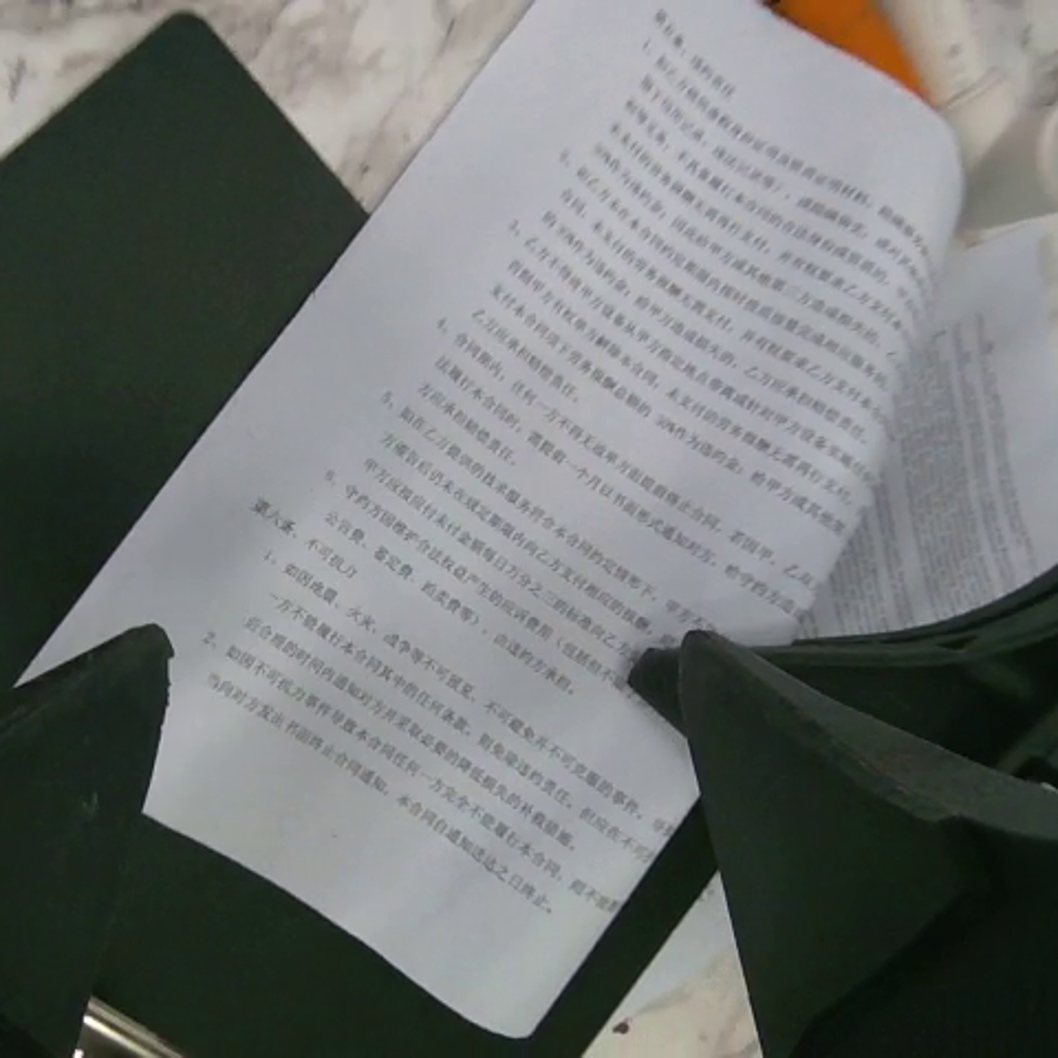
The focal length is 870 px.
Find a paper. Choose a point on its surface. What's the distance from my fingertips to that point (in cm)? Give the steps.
Where the fingertips would meet: at (422, 649), depth ~ 14.9 cm
Paper: at (565, 428), depth ~ 25.9 cm
Ahead = object depth - fingertip depth = 25.9 - 14.9 = 11.0 cm
Right of the fingertips ~ 3.8 cm
Down from the fingertips ~ -5.2 cm
Total distance = sqrt(ahead**2 + right**2 + down**2) = sqrt(11.0**2 + 3.8**2 + (-5.2)**2) = 12.7 cm
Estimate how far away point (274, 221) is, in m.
0.221
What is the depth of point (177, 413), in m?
0.217
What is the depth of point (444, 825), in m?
0.252
